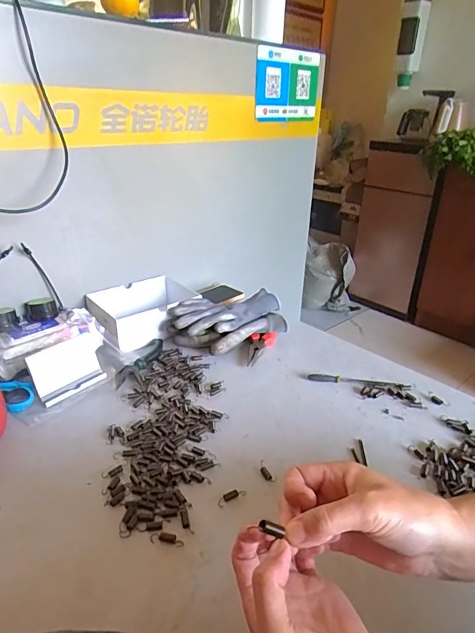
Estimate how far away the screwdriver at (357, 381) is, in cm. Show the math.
Opposite edges: (306, 377), (397, 384)
Real span across the view ≈ 15.1 cm
Span in pixels = √((397 − 306)² + (384 − 377)²) = 91 px
Focal length ≈ 430 px
Distance from the camera = focal length × real span / span in pixels = 430 × 15.1 / 91 = 71.4 cm
